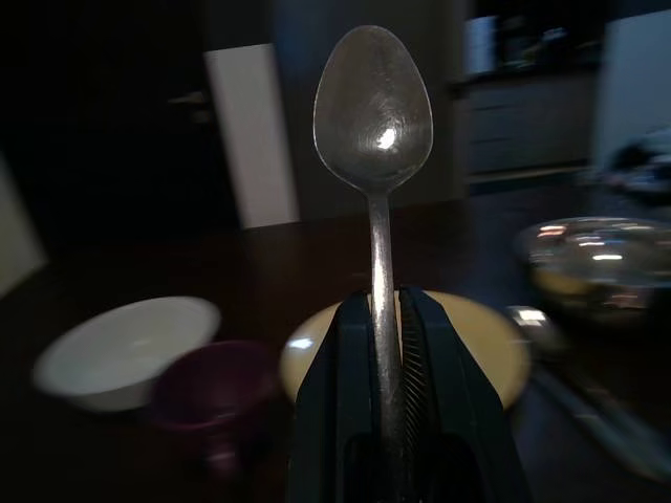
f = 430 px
> What is the depth value of the spoon seen at <373, 115>?
A. 12.8 centimeters
B. 8.8 centimeters
A
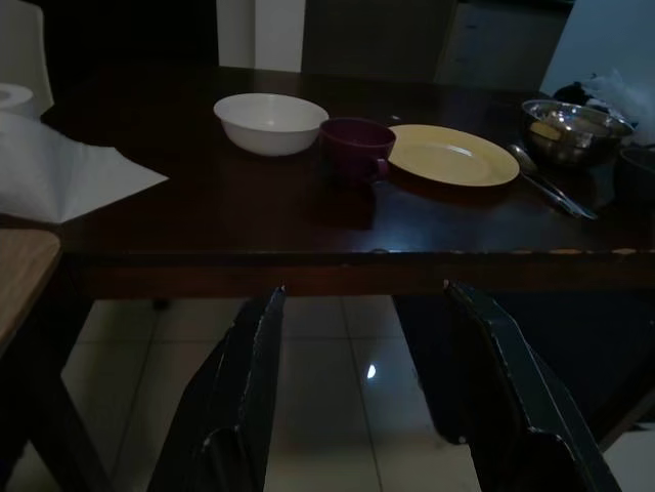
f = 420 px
> What is the depth value of the surface at <17, 107>?
A. 21.3 centimeters
B. 36.2 centimeters
B
